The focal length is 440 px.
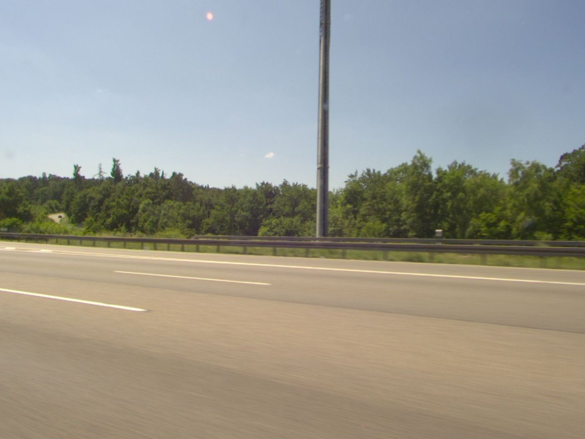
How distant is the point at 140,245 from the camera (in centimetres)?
2986

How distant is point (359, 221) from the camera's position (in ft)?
173

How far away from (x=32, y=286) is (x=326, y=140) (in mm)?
43619

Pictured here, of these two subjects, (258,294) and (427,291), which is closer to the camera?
(258,294)

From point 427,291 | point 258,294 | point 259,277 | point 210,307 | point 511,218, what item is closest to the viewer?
point 210,307

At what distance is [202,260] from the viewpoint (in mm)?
17347

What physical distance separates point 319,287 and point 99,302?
467cm

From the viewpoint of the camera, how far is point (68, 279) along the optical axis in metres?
11.4

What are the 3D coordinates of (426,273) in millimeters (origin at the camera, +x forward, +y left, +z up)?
(13413, -4004, -1553)

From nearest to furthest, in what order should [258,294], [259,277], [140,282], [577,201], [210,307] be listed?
[210,307]
[258,294]
[140,282]
[259,277]
[577,201]

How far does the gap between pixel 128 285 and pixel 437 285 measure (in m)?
7.31

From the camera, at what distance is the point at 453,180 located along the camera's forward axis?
51.4m

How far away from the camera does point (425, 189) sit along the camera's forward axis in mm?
51706

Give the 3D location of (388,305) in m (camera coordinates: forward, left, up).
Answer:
(8.05, -1.72, -1.49)

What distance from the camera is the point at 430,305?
8069mm

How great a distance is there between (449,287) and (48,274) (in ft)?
35.2

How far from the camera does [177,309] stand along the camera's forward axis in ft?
24.9

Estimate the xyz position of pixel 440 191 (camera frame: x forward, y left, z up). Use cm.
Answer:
(5371, -1774, 319)

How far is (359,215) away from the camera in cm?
5194

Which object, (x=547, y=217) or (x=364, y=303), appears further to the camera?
(x=547, y=217)

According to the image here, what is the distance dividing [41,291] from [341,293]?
21.3 ft

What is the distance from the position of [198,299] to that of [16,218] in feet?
155

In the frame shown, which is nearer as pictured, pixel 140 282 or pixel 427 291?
pixel 427 291
